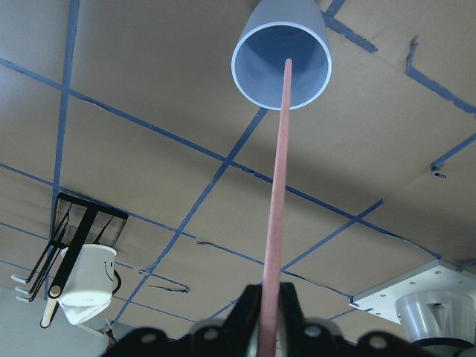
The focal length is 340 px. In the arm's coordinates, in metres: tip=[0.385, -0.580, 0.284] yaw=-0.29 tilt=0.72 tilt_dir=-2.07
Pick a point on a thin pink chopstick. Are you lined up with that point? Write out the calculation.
Thin pink chopstick: pixel (277, 186)
Spot straight below the gripper: (294, 74)
Gap right in the picture: about -0.001 m
Gap up in the picture: about 0.021 m (measured parallel to the ground, though from here the point appears below the landing spot)
Picture right, in the arm's axes = (cos(yaw), sin(yaw)) = (cos(-0.29), sin(-0.29)) = (0.958, -0.286)
Picture up, in the arm's axes = (-sin(yaw), cos(yaw)) = (0.286, 0.958)
Move = gap right * picture right + gap up * picture up = -0.001 * (0.958, -0.286) + 0.021 * (0.286, 0.958) = (0.005, 0.020) m
Target = tip + move = (0.385, -0.580) + (0.005, 0.020) = (0.390, -0.560) m
Length of the move = sqrt(0.005^2 + 0.020^2) = 0.021 m
Lined up (within 0.02 m)? 0.021 >= 0.02, so no
